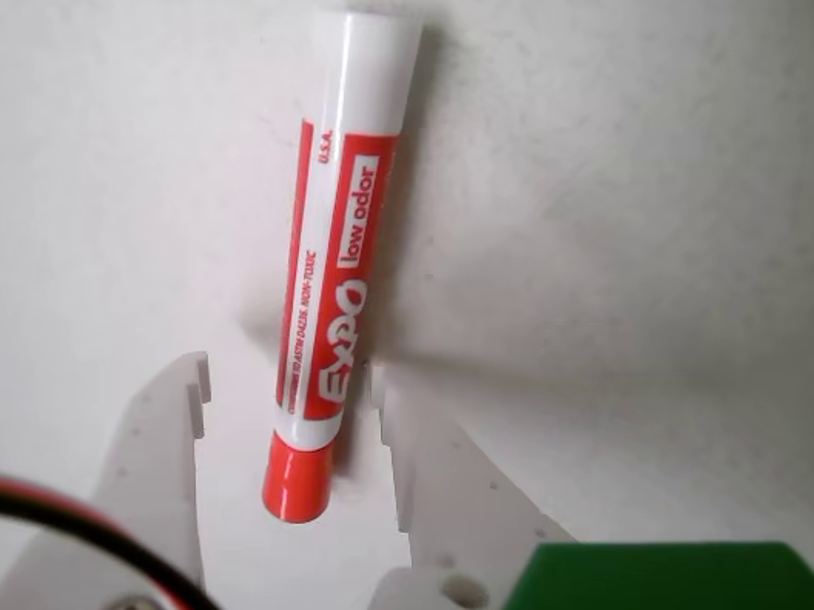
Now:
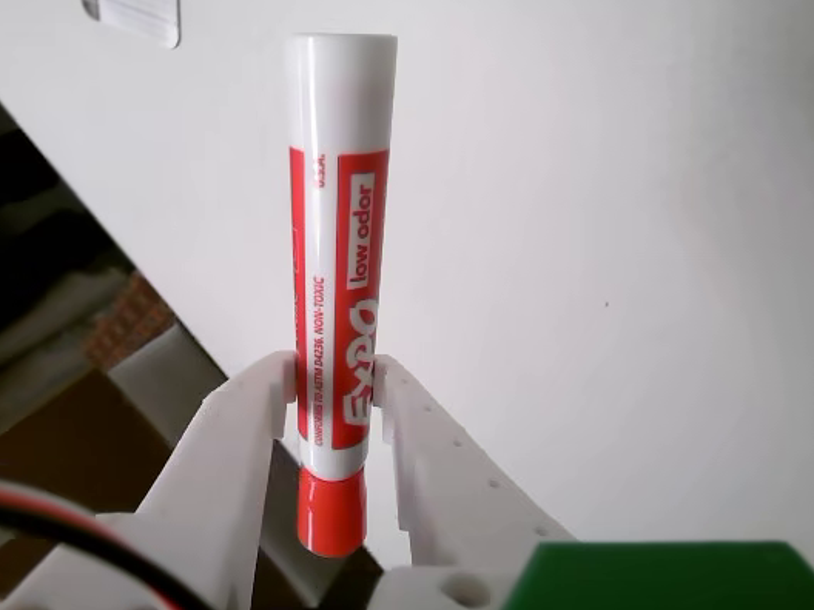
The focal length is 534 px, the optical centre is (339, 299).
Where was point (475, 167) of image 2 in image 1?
[227, 469]
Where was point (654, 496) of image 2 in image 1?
out of view
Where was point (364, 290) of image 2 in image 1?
moved
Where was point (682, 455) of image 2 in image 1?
out of view
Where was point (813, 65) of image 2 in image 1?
[737, 370]
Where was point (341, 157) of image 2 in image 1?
moved
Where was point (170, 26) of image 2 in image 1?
out of view
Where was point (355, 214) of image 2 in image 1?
moved
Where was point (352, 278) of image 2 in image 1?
moved
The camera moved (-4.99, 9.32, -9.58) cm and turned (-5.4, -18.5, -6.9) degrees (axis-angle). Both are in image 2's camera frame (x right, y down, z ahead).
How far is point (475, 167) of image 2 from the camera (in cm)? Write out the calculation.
In image 1: (227, 469)
Lens distortion: small
Corrected for the turn = (227, 469) rotated by (5.4, 18.5, 6.9) degrees = (386, 408)
Disparity in y = 408 - 167 = 241 px
Pixels from centre = 408 - 299 = 109 px
Depth = (focal length * move down - pixels from centre * move ahead) / disparity = (534 * 9.32 - 109 * (-9.58)) / 241 = (4976.88 - (-1044.22)) / 241 = 6021.1 / 241 = 25.0 cm
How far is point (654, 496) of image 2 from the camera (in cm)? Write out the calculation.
In image 1: out of view, so can't triangulate
Depth by eye: about 30.1 cm
